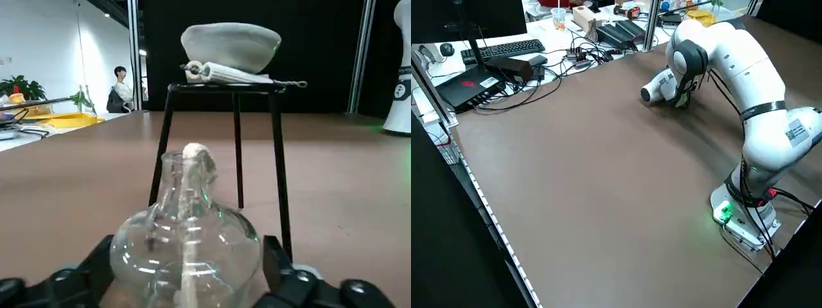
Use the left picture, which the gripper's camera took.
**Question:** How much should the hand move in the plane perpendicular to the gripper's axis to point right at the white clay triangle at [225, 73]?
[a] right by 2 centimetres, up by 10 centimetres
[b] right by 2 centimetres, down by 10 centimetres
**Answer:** a

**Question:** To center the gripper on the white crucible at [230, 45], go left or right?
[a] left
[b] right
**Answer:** b

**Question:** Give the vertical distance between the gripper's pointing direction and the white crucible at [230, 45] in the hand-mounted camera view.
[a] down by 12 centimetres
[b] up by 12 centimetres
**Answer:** b

